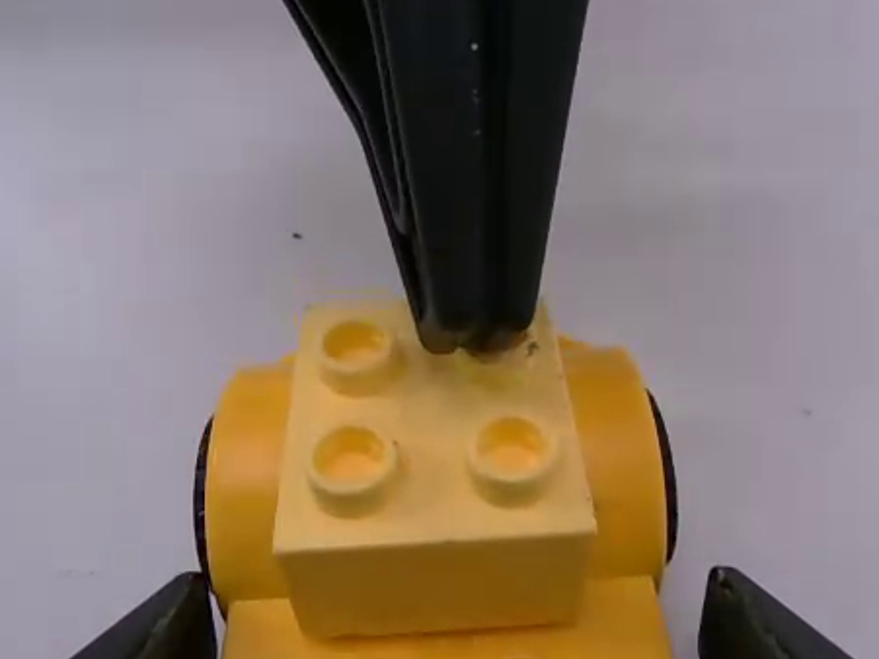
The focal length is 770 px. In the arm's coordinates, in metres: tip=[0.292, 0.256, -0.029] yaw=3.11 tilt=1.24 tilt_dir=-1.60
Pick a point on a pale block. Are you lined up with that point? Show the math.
Pale block: pixel (437, 519)
Going straight down, the gripper lands at: (462, 615)
Gap right in the image ≈ -0.002 m
Gap up in the image ≈ -0.003 m
Image right, in the arm's axes = (cos(yaw), sin(yaw)) = (cos(3.11), sin(3.11)) = (-1.000, 0.032)
Image up, in the arm's axes = (-sin(yaw), cos(yaw)) = (-0.032, -1.000)
Move = gap right · image right + gap up · image up = -0.002 · (-1.000, 0.032) + (-0.003) · (-0.032, -1.000) = (0.002, 0.003) m
Target = tip + move = (0.292, 0.256) + (0.002, 0.003) = (0.294, 0.259) m
Distance to move = √(0.002² + 0.003²) = 0.004 m
Lined up (within 0.02 m)? 0.004 < 0.02, so yes
